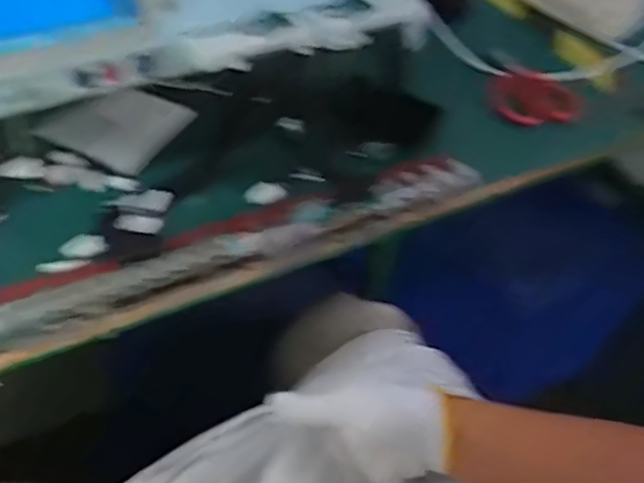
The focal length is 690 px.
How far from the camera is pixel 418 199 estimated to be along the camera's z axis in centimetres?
58.0

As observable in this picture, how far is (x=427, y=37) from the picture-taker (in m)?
0.73

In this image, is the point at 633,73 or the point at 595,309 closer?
the point at 633,73

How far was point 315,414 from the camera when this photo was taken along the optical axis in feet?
1.71

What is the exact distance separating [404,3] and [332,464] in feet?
1.38

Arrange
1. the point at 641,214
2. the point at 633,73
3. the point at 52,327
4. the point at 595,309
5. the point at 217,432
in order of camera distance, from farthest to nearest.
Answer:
the point at 595,309 → the point at 641,214 → the point at 633,73 → the point at 217,432 → the point at 52,327

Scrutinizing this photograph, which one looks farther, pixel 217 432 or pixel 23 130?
pixel 23 130

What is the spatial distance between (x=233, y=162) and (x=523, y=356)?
80.3cm

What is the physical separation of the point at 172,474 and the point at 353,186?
0.868ft

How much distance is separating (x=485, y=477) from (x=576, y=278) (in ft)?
2.17

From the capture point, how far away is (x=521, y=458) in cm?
51.7

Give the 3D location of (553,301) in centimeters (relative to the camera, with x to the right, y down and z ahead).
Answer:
(38.1, 9.9, 113.0)

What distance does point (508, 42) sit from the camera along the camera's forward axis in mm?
816

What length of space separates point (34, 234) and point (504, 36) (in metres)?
0.58

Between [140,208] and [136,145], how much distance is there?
0.10 m

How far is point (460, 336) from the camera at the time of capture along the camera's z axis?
1178mm

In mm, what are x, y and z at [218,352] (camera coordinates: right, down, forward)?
(-132, 142, 881)

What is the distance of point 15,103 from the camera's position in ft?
1.65

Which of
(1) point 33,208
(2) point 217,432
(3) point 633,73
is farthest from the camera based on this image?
(3) point 633,73

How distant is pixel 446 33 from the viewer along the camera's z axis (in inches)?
29.48

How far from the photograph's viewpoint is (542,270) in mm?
1061

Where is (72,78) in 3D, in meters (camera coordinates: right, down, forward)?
(-0.187, -0.122, 0.515)
